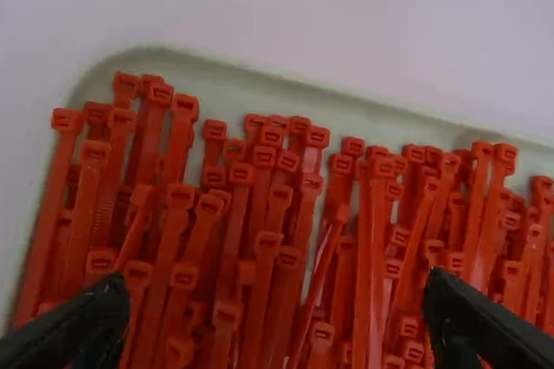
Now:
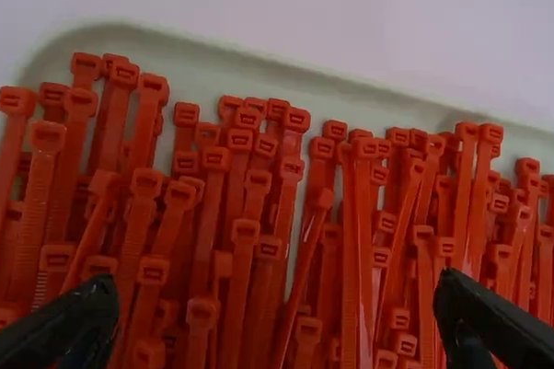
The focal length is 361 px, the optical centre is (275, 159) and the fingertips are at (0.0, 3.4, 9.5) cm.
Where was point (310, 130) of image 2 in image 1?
[330, 146]
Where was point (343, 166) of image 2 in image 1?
[360, 181]
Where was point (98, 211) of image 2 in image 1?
[137, 220]
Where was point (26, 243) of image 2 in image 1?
[74, 248]
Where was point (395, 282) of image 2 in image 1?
[405, 292]
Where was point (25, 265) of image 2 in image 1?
[73, 268]
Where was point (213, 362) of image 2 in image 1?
[235, 360]
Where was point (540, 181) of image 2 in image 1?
out of view
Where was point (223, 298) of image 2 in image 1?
[245, 303]
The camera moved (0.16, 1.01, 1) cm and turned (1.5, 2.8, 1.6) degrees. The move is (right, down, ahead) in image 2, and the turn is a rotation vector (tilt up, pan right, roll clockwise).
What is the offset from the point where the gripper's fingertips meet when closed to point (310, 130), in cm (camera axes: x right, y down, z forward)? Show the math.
Same point in image 1: (330, 146)
Lens distortion: small
Without the rotation = (330, 146) rotated by (-1.5, -2.8, -1.6) degrees = (312, 154)
Disparity in y = 154 - 130 = 24 px
Pixels from centre = 154 - 159 = -5 px
Depth = (focal length · move down - pixels from centre · move ahead) / disparity = (361 · 1.01 - (-5) · 1) / 24 = (364.61 - (-5)) / 24 = 369.61 / 24 = 15.4 cm
Right of the camera = (x - centre x) · depth / focal length = (310 - 275) · 15.4 / 361 = 1.5 cm
Down from the camera = (y - centre y) · depth / focal length = (130 - 159) · 15.4 / 361 = -1.2 cm
Offset = (right, down, depth) - fingertips = (1.5, -1.2, 15.4) - (0.0, 3.4, 9.5) = (1.5, -4.6, 5.9) cm
If I closed now, would that point be between the fingertips? no
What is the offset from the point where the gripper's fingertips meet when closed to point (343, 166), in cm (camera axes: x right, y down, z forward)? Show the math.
Same point in image 1: (360, 181)
Lens distortion: small
Without the rotation = (360, 181) rotated by (-1.5, -2.8, -1.6) degrees = (342, 188)
Disparity in y = 188 - 166 = 22 px
Pixels from centre = 188 - 159 = 29 px
Depth = (focal length · move down - pixels from centre · move ahead) / disparity = (361 · 1.01 - 29 · 1) / 22 = (364.61 - 29) / 22 = 335.61 / 22 = 15.3 cm
Right of the camera = (x - centre x) · depth / focal length = (343 - 275) · 15.3 / 361 = 2.9 cm
Down from the camera = (y - centre y) · depth / focal length = (166 - 159) · 15.3 / 361 = 0.3 cm
Offset = (right, down, depth) - fingertips = (2.9, 0.3, 15.3) - (0.0, 3.4, 9.5) = (2.9, -3.1, 5.8) cm
If I closed now, would that point be between the fingertips? no
